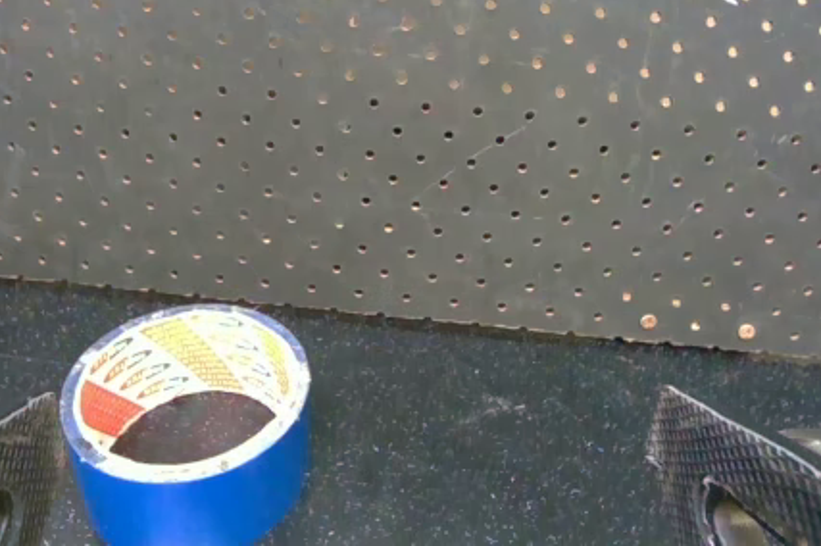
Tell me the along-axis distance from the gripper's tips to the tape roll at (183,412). 0.133 metres ahead.
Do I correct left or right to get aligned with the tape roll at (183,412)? My answer: left.
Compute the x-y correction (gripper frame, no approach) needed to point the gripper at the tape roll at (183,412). Go 0.082 metres left and 0.145 metres down.
